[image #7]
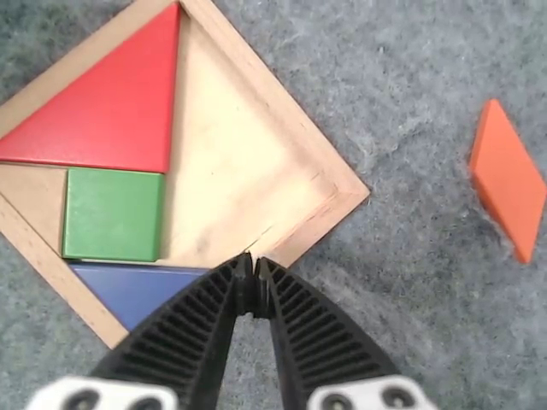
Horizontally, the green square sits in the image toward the left.
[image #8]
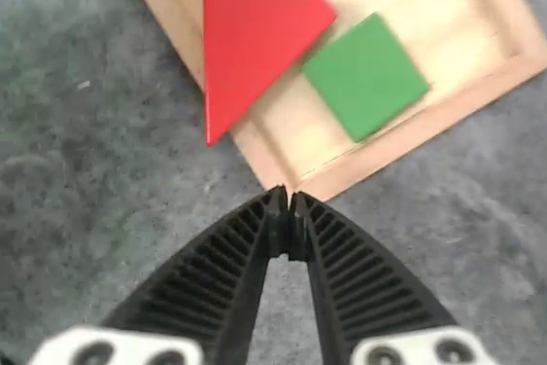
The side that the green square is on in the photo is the right.
